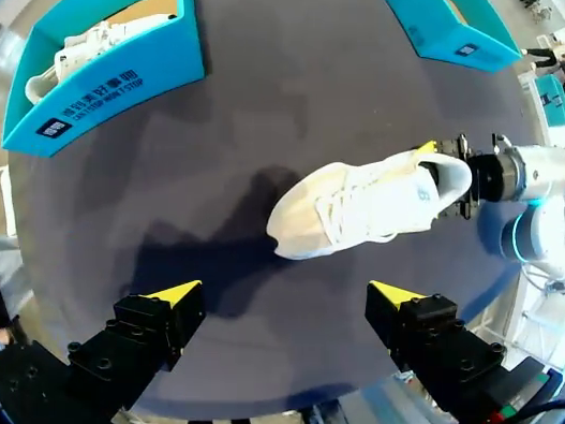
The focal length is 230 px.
Q1. Could you estimate how far the spot at pixel (228, 135) is from the camera, in meters? Tell me briefly.
A1. Maybe 0.298 m.

Q2. Along the viewing direction, how far away is the spot at pixel (441, 133), in meters? Tell me briefly.
A2. Around 0.335 m.

Q3. How far from the camera would you say the shoe near (359, 204) is, in meters? Answer in a sentence.
A3. It's about 0.228 m away.

Q4. Camera distance of the spot at pixel (291, 349), in meters? Tell me briefly.
A4. Estimated at 0.332 m.

Q5. Does the spot at pixel (292, 374) lie farther from the camera than the spot at pixel (130, 231)? Yes or no?
A5. yes

Q6. What's the camera depth reading for the spot at pixel (211, 288), in meters? Tell me briefly.
A6. Close to 0.311 m.

